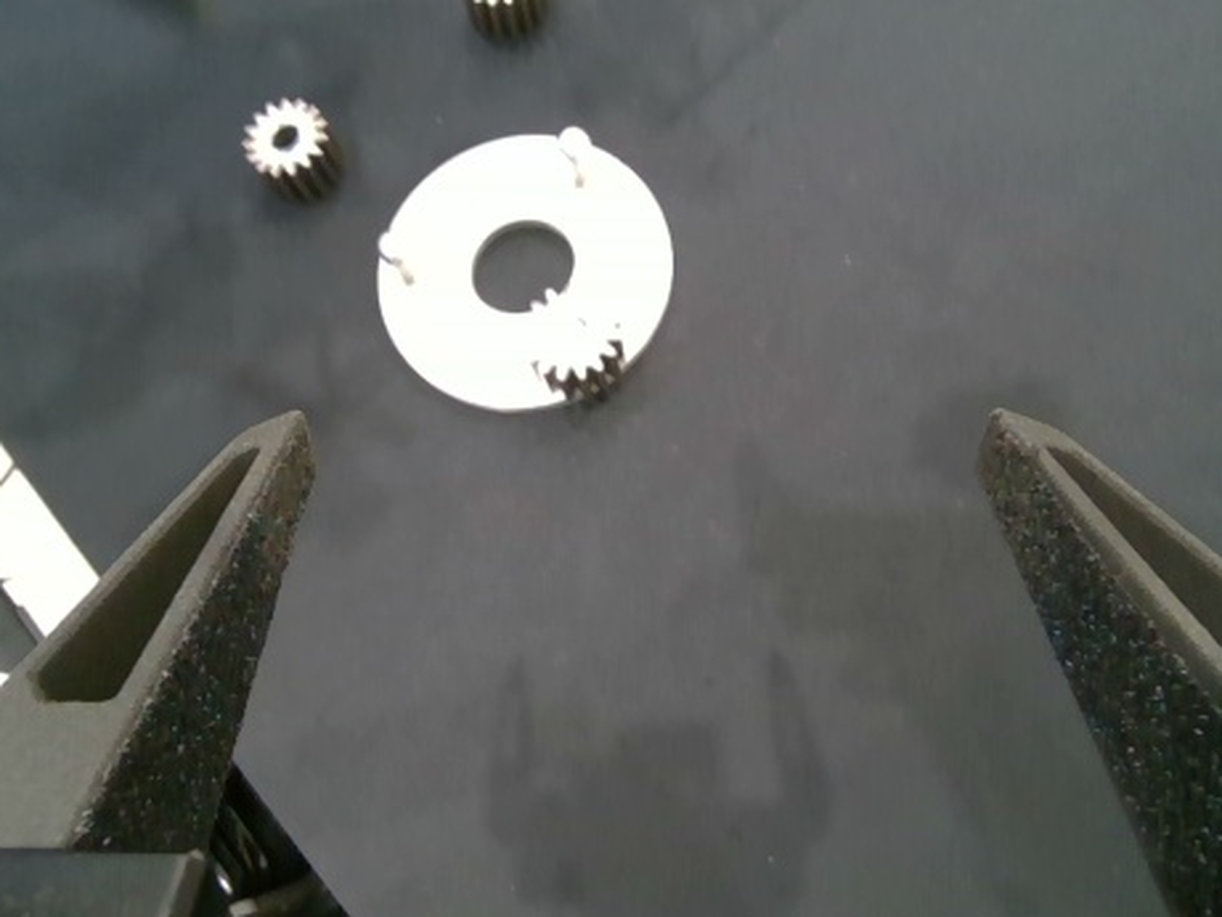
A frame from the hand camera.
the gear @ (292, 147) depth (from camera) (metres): 0.421
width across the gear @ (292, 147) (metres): 0.047
